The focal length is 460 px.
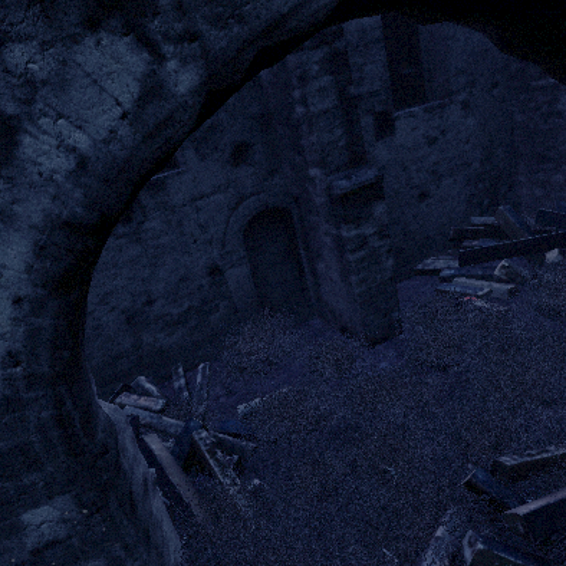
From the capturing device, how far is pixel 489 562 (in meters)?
2.73

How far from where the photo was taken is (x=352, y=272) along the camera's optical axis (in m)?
5.87

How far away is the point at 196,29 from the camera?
1987mm

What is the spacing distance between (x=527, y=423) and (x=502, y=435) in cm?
51

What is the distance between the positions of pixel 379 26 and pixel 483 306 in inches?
165

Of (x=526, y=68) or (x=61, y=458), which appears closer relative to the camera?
(x=61, y=458)

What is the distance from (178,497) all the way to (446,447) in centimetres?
240

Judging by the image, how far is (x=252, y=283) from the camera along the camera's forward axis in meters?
6.93

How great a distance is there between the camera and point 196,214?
20.8ft

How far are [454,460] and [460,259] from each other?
14.8 ft

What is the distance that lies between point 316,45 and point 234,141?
1.64 metres

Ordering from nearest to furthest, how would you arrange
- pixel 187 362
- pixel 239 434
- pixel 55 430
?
1. pixel 55 430
2. pixel 239 434
3. pixel 187 362

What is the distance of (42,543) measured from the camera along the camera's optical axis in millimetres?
2351

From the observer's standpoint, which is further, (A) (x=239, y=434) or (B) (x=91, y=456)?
(A) (x=239, y=434)

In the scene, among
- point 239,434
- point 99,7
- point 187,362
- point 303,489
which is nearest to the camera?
point 99,7

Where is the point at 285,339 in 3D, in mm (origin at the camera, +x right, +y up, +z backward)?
(10, -814, -6394)

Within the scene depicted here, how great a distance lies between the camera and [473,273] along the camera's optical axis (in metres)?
7.39

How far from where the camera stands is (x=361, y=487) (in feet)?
12.4

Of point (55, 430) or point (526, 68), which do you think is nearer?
point (55, 430)

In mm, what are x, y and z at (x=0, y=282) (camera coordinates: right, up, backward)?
(-1256, -2, -1965)

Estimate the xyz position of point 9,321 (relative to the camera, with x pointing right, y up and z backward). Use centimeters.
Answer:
(-125, -18, -201)

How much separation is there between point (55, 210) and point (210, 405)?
3854 mm

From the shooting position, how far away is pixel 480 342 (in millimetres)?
4915
